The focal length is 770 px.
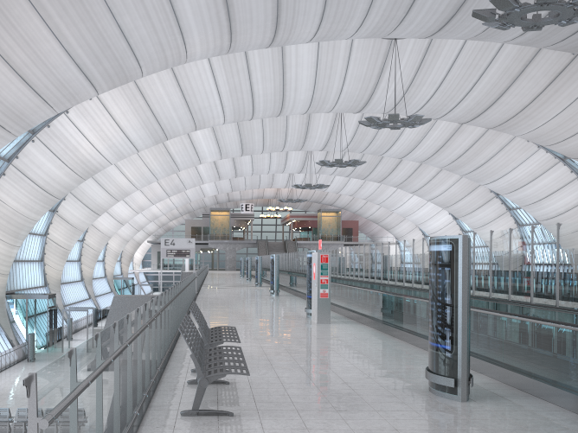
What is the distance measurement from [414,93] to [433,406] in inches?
1695

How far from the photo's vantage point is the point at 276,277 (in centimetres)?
3466

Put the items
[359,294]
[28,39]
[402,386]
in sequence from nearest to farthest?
1. [402,386]
2. [359,294]
3. [28,39]

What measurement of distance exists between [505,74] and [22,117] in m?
29.1

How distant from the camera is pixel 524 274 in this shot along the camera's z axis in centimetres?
1368

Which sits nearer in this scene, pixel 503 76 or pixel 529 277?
pixel 529 277

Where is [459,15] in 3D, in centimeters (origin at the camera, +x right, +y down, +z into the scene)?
(710, -841, 3345)

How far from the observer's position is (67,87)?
31.3 m

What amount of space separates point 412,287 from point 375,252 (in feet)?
16.2

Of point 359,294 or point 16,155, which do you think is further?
point 16,155

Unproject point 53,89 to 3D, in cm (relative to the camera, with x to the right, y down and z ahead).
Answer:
(-954, -515, 3077)

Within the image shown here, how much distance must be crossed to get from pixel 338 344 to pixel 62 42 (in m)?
19.1

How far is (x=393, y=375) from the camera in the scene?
1065 cm

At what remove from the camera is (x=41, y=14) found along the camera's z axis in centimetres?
2711

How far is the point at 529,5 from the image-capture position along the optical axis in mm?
23861

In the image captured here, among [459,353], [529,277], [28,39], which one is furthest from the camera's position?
[28,39]

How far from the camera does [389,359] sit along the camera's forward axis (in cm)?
1236

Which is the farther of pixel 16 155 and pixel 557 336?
pixel 16 155

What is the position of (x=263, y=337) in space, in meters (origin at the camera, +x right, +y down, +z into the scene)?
(-0.52, 2.49, 15.69)

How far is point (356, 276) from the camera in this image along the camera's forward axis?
29158 mm

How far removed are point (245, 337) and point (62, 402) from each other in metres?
12.2

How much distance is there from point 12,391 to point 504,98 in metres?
33.9

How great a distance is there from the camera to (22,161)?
45144mm
